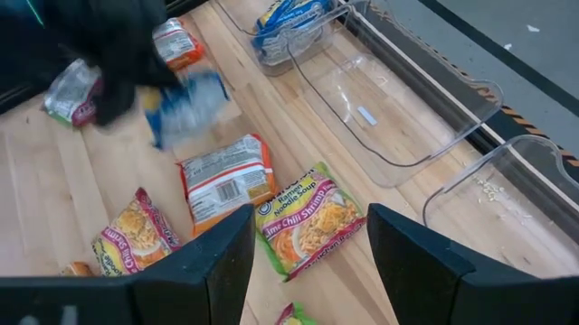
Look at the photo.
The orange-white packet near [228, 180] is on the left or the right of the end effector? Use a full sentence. To center on the orange-white packet near [228, 180], the arm must translate left.
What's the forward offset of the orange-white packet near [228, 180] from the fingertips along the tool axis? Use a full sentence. Measured along the approach axis, the fingertips are short of the orange-white packet near [228, 180] by 285 millimetres.
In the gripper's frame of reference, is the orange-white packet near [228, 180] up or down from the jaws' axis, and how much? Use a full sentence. For the arm to point straight at the orange-white packet near [228, 180], its up/down shift in the gripper's own frame is 110 millimetres down.
